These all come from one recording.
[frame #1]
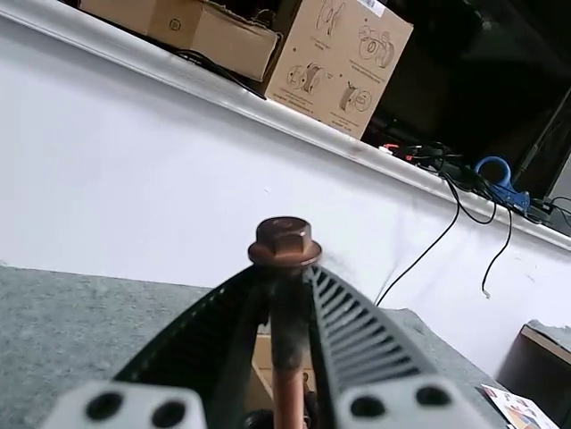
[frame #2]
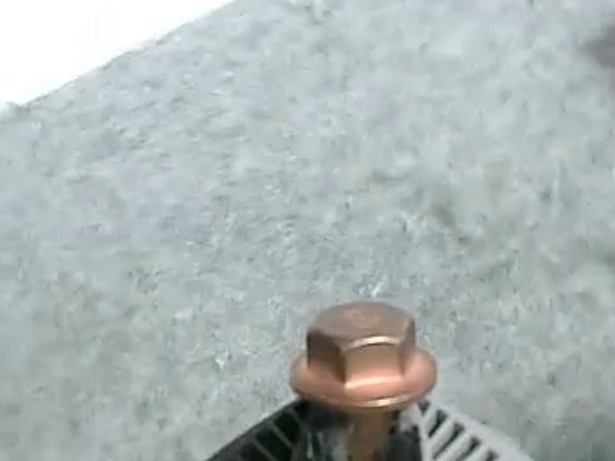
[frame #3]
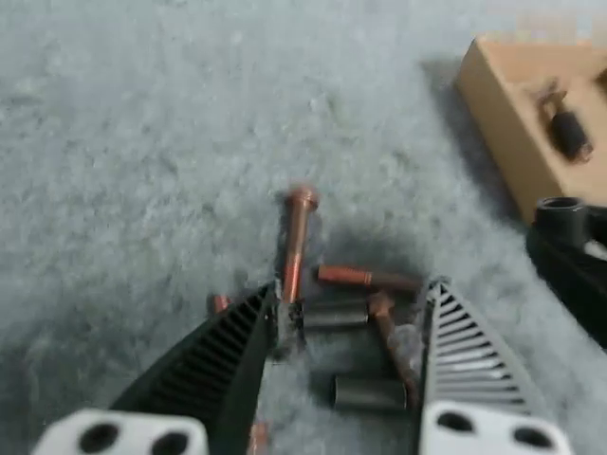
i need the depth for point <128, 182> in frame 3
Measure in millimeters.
232 millimetres

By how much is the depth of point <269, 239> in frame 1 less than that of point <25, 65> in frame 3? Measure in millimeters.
141 millimetres

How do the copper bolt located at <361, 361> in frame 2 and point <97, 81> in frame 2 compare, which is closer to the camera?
the copper bolt located at <361, 361> in frame 2

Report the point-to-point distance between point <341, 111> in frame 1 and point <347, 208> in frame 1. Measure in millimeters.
161 millimetres

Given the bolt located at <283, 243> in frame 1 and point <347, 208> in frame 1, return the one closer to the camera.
the bolt located at <283, 243> in frame 1

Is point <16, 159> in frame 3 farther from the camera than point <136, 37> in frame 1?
no

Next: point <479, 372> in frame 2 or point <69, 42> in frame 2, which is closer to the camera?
point <479, 372> in frame 2

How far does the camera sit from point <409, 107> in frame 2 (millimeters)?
325 millimetres

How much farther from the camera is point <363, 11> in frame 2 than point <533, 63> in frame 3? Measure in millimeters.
76 millimetres

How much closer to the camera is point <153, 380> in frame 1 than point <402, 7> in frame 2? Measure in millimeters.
281 millimetres

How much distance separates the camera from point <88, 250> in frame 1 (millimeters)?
465 millimetres

